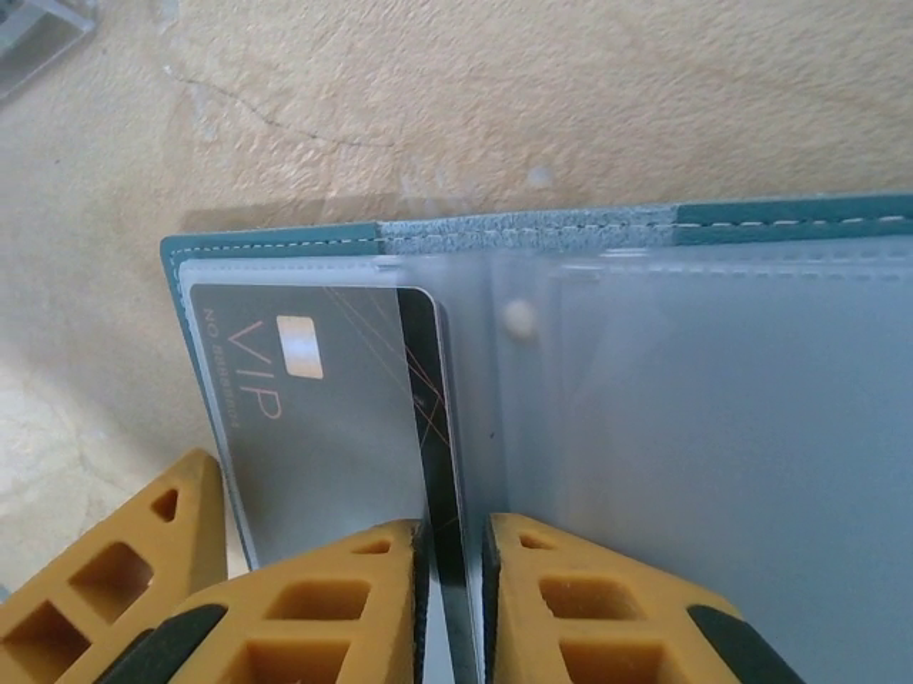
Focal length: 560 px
With the camera held level facing north, which way from centre lies the black card at (314, 413), west or east? West.
To set a cup down as far from the black card at (314, 413) as possible, which side of the image should it go on, left or right? Right.
Would a small pan to the left move the card holder at (771, 428) closer to the edge of the picture? Yes.
